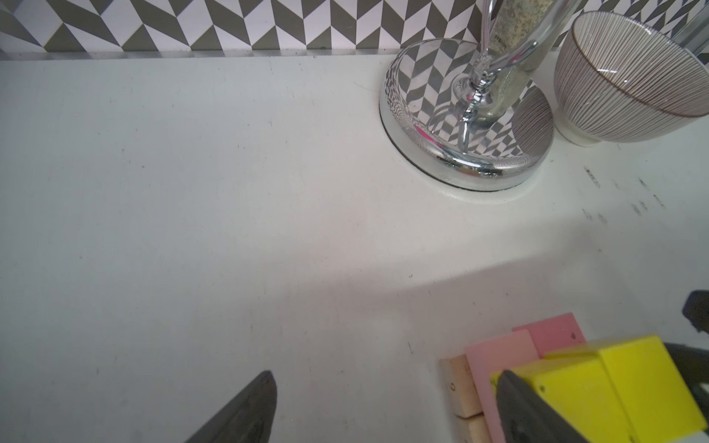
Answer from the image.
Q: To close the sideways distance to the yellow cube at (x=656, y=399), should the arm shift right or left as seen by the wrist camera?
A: right
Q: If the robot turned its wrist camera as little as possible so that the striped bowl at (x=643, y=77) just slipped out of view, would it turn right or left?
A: left
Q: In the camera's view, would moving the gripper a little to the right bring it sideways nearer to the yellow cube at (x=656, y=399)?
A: yes
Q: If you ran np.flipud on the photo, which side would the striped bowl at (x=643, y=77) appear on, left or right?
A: right
